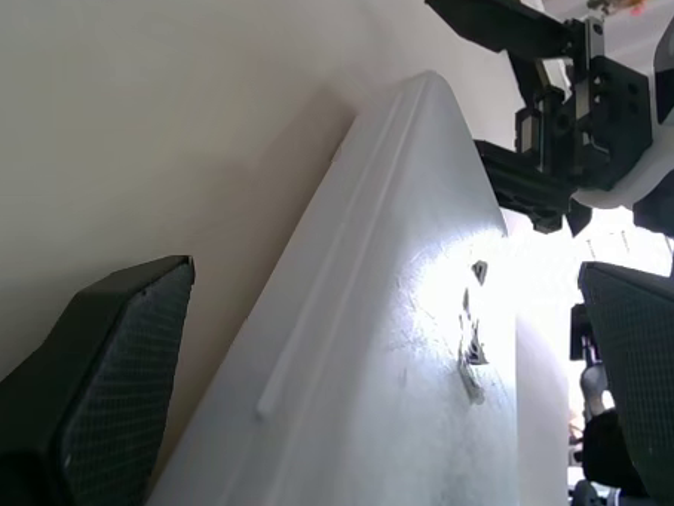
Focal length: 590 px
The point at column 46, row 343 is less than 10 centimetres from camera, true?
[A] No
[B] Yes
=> [B]
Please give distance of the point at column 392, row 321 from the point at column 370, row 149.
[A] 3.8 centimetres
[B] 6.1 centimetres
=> [B]
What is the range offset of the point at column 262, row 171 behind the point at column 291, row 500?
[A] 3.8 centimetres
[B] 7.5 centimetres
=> [B]
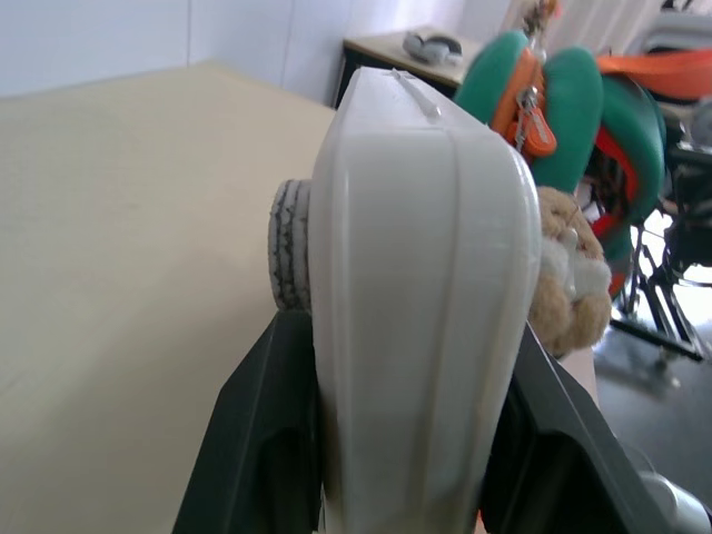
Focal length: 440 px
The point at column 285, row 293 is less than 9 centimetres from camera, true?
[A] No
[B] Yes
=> [B]
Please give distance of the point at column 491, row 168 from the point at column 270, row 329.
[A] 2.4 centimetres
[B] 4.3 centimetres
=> [B]
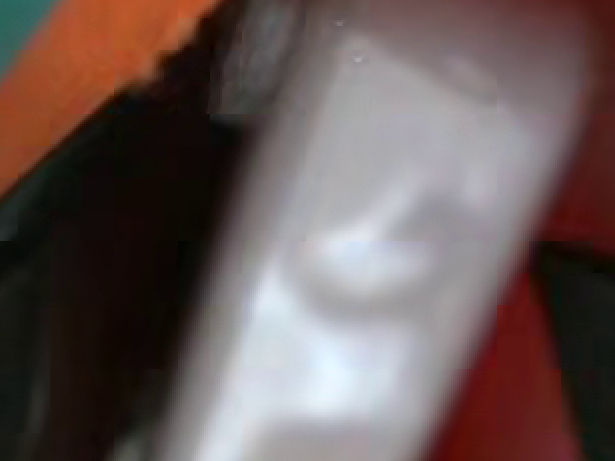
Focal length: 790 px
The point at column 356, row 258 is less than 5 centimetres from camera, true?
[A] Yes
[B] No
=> [B]
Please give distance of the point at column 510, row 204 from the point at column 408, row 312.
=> 1.6 centimetres
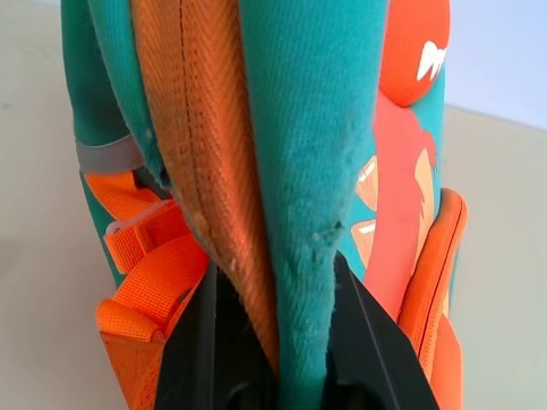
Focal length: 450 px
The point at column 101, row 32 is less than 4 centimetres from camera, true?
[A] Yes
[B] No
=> [B]
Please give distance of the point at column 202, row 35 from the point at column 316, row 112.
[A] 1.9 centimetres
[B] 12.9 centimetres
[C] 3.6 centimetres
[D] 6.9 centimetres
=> [A]
